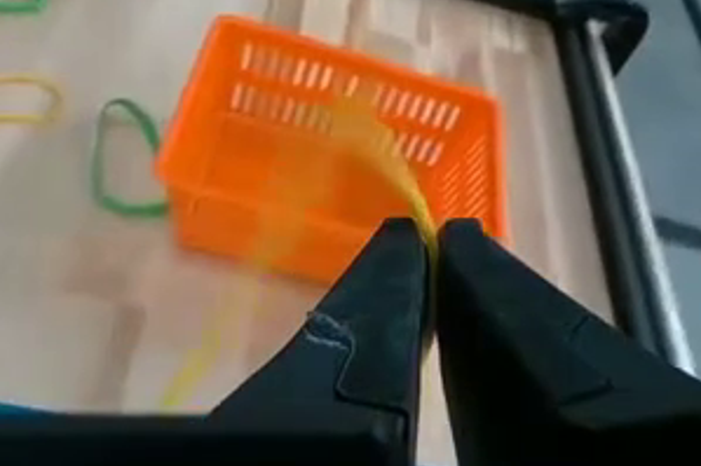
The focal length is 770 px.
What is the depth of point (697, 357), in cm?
148.0
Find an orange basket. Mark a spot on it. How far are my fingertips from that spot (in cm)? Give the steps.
Where the fingertips would meet: pixel (440, 257), depth: about 10.9 cm
Orange basket: pixel (268, 83), depth: about 39.4 cm
Forward = object depth - fingertip depth = 39.4 - 10.9 = 28.5 cm
Right of the fingertips: about -6.1 cm
Down from the fingertips: about -4.1 cm
Distance = sqrt(forward^2 + right^2 + down^2) = sqrt(28.5^2 + (-6.1)^2 + (-4.1)^2) = 29.4 cm
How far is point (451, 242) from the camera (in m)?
0.095
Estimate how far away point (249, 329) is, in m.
0.330
